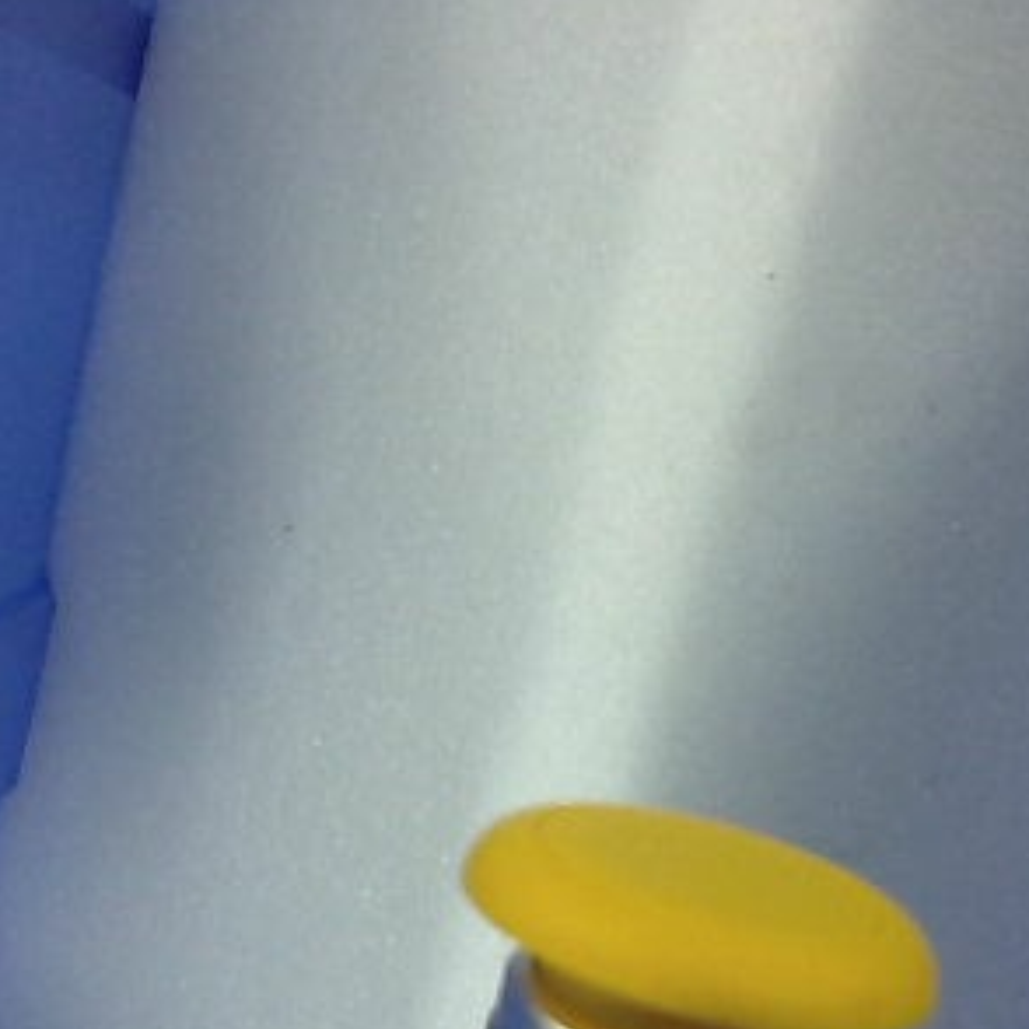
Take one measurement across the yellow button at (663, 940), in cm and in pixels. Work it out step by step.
Real size ~ 4.2 cm
Endpoints: (471, 892), (933, 1007)
Apparent size = sqrt((933 - 471)**2 + (1007 - 892)**2) = 476 px
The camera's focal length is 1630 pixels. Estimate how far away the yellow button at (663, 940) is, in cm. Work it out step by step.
Distance = focal length * real size / apparent size = 1630 * 4.2 / 476 = 14.4 cm
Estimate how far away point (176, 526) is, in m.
0.255
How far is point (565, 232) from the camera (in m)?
0.243
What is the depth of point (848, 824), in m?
0.256
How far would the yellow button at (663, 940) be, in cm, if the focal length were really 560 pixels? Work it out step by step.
Distance = focal length * real size / apparent size = 560 * 4.2 / 476 = 4.9 cm
